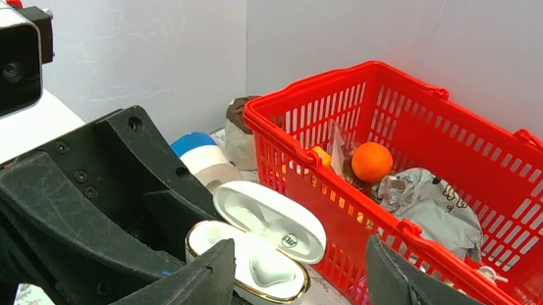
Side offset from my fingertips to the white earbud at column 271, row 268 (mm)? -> left: 11 millimetres
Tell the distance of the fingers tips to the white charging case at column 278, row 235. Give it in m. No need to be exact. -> 0.02 metres
